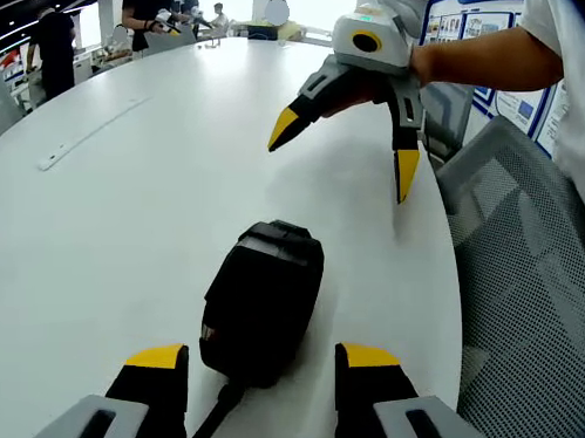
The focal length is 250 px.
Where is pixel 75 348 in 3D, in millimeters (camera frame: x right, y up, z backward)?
(-165, -99, -115)

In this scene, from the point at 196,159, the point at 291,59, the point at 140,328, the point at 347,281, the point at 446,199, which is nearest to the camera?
the point at 140,328

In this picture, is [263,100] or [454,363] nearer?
[454,363]

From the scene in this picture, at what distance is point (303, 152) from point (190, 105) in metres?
0.257

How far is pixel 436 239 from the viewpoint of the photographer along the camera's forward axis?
0.253 m

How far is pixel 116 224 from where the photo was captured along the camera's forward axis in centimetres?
20.2

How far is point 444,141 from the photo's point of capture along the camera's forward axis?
110.8 cm

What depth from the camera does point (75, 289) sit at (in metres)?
0.147

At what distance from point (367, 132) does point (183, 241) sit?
1.184 ft

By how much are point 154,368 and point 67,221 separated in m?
0.236

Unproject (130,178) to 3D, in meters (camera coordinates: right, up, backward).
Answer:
(-0.193, 0.051, -0.251)

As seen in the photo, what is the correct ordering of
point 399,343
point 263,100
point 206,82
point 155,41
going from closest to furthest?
point 399,343 → point 263,100 → point 206,82 → point 155,41

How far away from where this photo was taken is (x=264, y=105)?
438 millimetres

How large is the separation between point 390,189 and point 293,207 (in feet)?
0.459

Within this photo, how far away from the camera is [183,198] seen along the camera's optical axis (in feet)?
0.783

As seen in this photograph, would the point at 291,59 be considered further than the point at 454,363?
Yes

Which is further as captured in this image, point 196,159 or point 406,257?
point 196,159

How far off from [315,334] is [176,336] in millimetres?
101

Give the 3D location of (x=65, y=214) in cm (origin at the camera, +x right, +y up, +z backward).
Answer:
(-26.0, 0.9, -19.7)

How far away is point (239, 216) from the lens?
0.232 metres

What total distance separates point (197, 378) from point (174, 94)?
0.549 m

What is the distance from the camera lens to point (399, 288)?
20.3 cm

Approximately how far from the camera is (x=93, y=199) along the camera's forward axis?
0.219 meters
